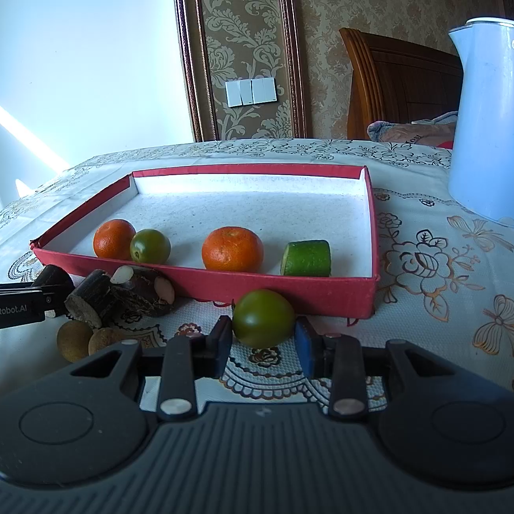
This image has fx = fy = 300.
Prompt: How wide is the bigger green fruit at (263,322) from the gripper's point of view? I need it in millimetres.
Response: My estimate is 30 mm.

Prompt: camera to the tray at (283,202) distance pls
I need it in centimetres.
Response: Looks like 31.6 cm.

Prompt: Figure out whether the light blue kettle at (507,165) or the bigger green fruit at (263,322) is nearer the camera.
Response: The nearer one is the bigger green fruit.

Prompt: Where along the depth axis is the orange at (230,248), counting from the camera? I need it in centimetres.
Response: 20.0 cm, roughly.

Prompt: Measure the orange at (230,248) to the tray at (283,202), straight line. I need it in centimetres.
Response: Just about 13.3 cm.

